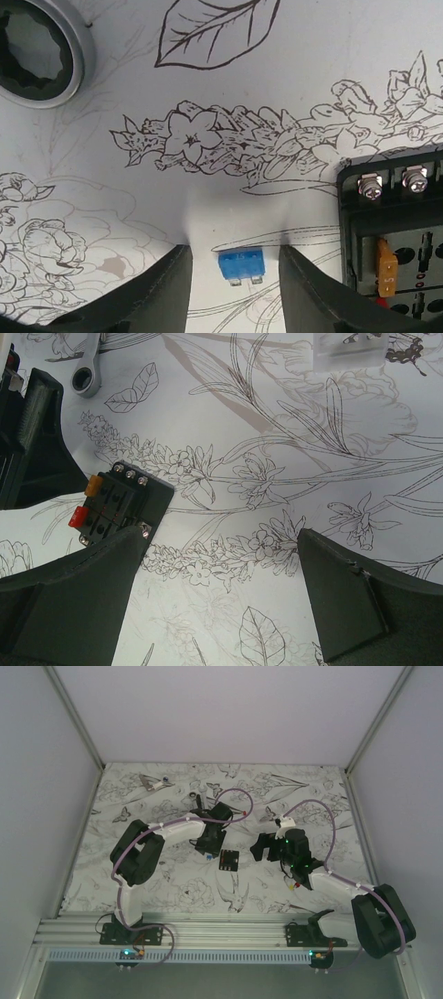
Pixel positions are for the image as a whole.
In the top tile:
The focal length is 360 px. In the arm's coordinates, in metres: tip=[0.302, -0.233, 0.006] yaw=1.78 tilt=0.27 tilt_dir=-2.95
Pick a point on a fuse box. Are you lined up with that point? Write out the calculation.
Fuse box: at (429, 235)
Spot straight below the gripper: (223, 249)
Gap right in the image ≈ 0.070 m
Gap up in the image ≈ 0.024 m
Image right, in the arm's axes = (cos(yaw), sin(yaw)) = (cos(1.78), sin(1.78)) = (-0.208, 0.978)
Image up, in the arm's axes = (-sin(yaw), cos(yaw)) = (-0.978, -0.208)
Move = gap right × image right + gap up × image up = 0.070 × (-0.208, 0.978) + 0.024 × (-0.978, -0.208) = (-0.038, 0.063) m
Target = tip + move = (0.302, -0.233) + (-0.038, 0.063) = (0.264, -0.170) m
Length of the move = √((-0.038)² + 0.063²) = 0.074 m
Lined up (within 0.02 m)? 0.074 ≥ 0.02, so no
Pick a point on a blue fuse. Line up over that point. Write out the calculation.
Blue fuse: at (240, 264)
Spot straight below the gripper: (223, 249)
Gap right in the image ≈ 0.007 m
Gap up in the image ≈ -0.007 m
Image right, in the arm's axes = (cos(yaw), sin(yaw)) = (cos(1.78), sin(1.78)) = (-0.208, 0.978)
Image up, in the arm's axes = (-sin(yaw), cos(yaw)) = (-0.978, -0.208)
Move = gap right × image right + gap up × image up = 0.007 × (-0.208, 0.978) + (-0.007) × (-0.978, -0.208) = (0.005, 0.008) m
Target = tip + move = (0.302, -0.233) + (0.005, 0.008) = (0.307, -0.225) m
Length of the move = √(0.005² + 0.008²) = 0.009 m
Already lined up (within 0.02 m)? 0.009 < 0.02, so yes
